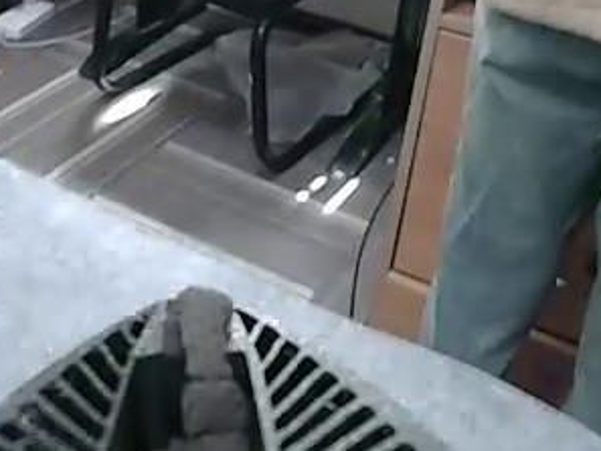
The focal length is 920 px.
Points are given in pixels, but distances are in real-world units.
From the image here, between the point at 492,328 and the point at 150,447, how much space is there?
0.921 metres

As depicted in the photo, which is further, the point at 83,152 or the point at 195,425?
the point at 83,152

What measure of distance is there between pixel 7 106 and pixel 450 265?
127.2cm

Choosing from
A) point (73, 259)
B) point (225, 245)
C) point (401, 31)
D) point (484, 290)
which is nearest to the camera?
point (73, 259)

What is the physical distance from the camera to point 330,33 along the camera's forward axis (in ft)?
7.688

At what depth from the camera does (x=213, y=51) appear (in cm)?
216.4

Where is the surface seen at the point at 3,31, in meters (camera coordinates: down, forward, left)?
(-0.461, 2.135, 0.708)

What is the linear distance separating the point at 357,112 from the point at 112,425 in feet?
6.563

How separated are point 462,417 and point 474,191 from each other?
0.483 metres

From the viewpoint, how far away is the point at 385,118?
2072mm

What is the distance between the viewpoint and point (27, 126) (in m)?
1.893

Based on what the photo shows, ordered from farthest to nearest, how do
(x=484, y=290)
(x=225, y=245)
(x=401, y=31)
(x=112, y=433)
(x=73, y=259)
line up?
1. (x=401, y=31)
2. (x=225, y=245)
3. (x=484, y=290)
4. (x=73, y=259)
5. (x=112, y=433)

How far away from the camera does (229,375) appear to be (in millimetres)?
117

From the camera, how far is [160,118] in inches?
77.81

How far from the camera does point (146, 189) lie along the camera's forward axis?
5.835 feet

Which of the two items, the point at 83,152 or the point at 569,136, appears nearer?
the point at 569,136

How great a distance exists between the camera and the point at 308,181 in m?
1.861

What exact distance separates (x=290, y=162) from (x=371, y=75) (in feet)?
1.416

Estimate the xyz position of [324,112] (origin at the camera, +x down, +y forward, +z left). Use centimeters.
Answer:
(-25.3, 205.3, -5.5)

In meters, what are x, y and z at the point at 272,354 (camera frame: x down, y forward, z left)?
(0.016, 0.113, 0.003)

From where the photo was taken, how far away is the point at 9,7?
2.229 meters

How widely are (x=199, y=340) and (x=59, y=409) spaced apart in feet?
0.073

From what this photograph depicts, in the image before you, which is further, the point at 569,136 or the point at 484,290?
the point at 484,290
